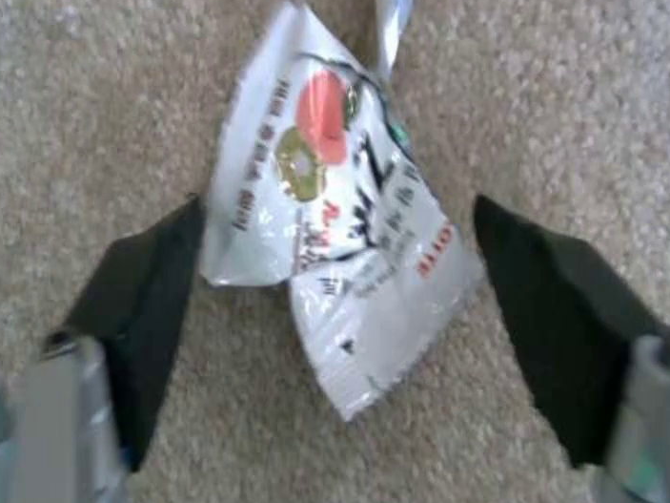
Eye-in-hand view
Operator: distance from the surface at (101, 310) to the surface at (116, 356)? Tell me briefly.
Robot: About 9 mm apart.
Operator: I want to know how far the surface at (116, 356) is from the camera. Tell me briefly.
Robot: Roughly 73 mm from the viewpoint.
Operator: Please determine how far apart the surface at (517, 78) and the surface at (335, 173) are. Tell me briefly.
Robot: Straight line: 66 mm.
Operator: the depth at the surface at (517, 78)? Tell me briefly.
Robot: Looks like 144 mm.
